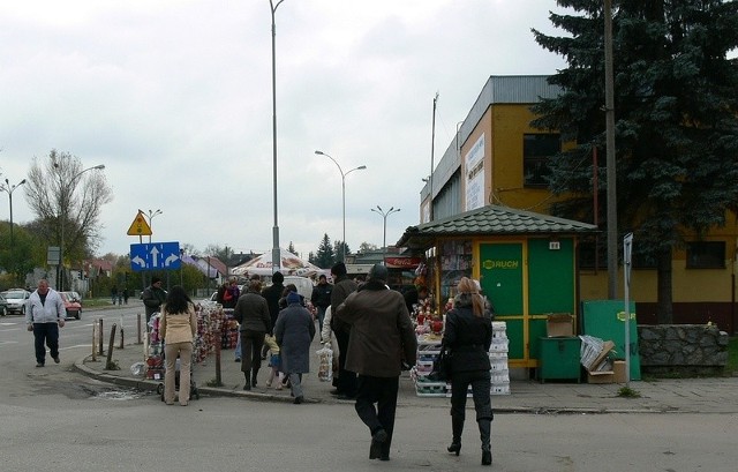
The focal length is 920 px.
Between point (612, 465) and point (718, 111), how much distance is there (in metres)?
16.9

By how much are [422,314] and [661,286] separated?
35.7 ft

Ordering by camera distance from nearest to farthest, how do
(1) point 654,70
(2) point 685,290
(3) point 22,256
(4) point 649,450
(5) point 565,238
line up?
(4) point 649,450 < (5) point 565,238 < (1) point 654,70 < (2) point 685,290 < (3) point 22,256

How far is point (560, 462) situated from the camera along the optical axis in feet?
29.6

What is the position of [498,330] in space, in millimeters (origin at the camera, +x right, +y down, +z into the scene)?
(2028, 1478, 14312)

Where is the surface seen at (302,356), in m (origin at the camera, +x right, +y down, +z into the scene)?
(-0.97, 1.76, 13.40)

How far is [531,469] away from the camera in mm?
8656

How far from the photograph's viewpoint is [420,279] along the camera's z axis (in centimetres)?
1928

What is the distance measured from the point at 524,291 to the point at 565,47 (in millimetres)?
11045

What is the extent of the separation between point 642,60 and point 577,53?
1663 mm

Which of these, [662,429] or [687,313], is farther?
[687,313]

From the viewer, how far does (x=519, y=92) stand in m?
27.7

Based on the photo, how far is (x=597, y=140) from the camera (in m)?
23.7

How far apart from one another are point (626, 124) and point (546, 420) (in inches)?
497

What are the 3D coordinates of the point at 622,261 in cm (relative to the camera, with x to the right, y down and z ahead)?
(680, 68, 2461)

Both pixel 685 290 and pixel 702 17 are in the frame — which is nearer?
pixel 702 17

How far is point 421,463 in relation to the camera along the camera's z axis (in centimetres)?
878

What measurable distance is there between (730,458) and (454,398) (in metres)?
2.93

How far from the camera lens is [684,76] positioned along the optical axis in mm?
22453

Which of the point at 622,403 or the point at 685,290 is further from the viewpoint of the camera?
the point at 685,290

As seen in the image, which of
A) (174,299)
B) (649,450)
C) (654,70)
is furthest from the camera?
(654,70)

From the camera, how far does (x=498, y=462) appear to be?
8.94 m

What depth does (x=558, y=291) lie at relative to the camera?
15438 millimetres
